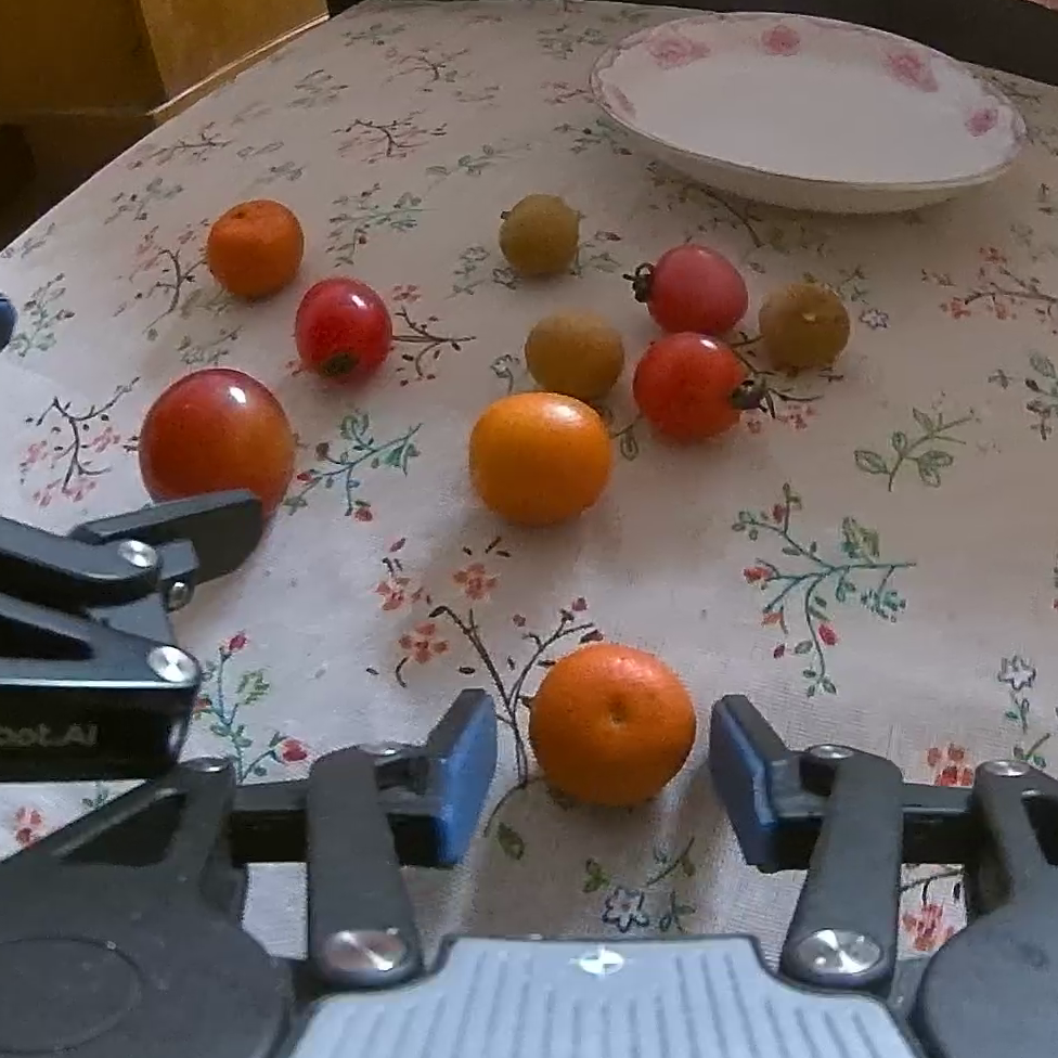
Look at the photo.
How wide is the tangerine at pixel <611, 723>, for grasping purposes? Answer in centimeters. 3.2 centimeters
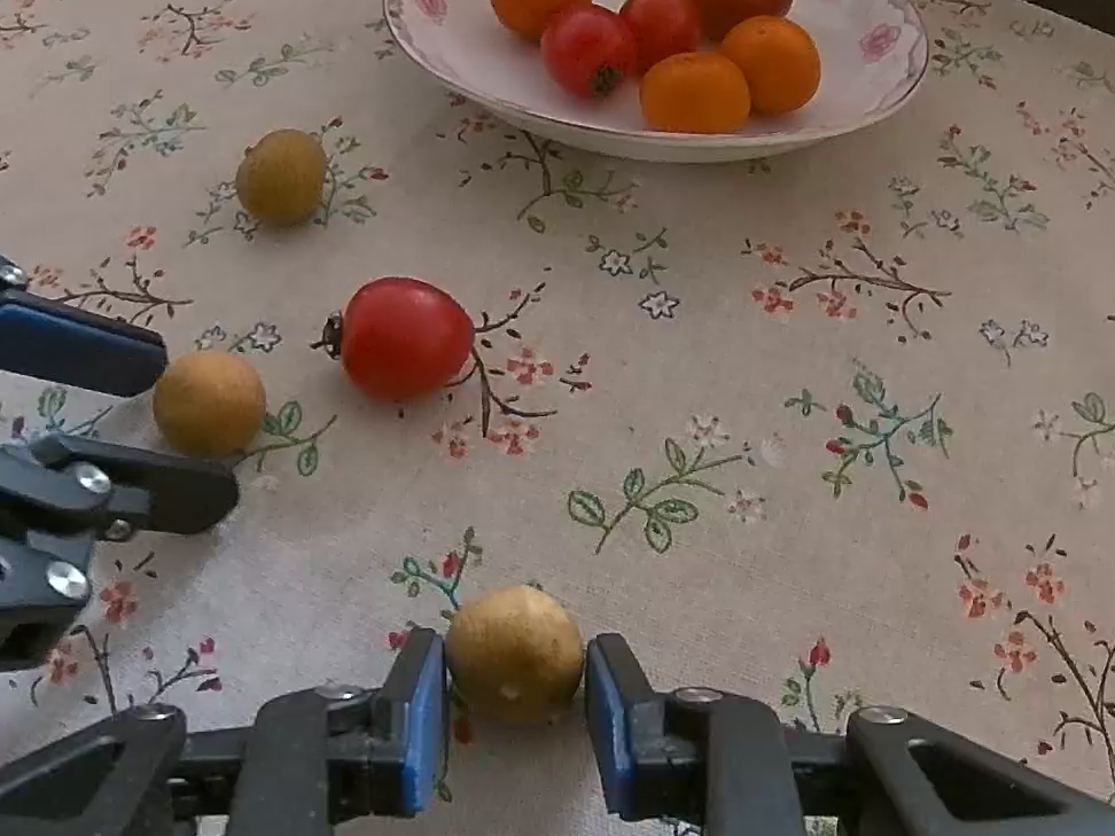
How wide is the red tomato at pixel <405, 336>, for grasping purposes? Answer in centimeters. 3.1 centimeters
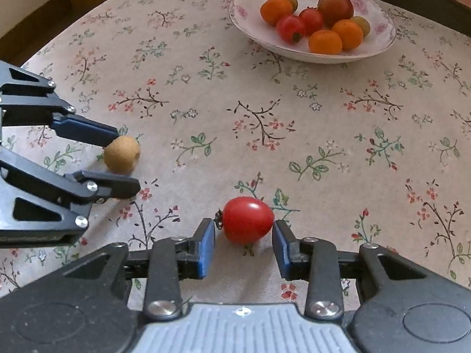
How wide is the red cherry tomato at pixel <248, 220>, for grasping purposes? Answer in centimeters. 2.6 centimeters
